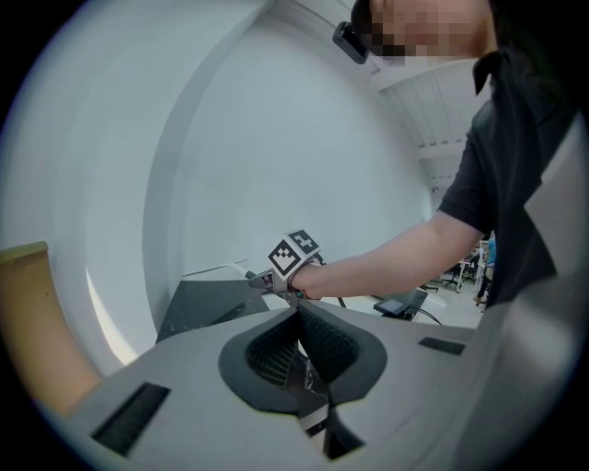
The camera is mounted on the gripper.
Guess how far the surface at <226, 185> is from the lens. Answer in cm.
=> 44.9 centimeters.
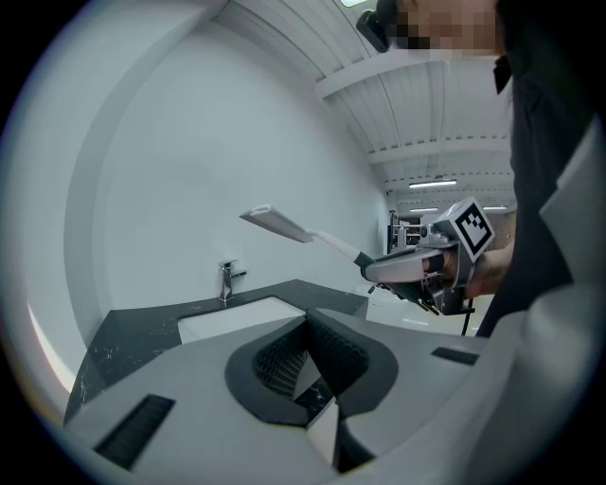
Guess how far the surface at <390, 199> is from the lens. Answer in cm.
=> 323.2 centimeters.
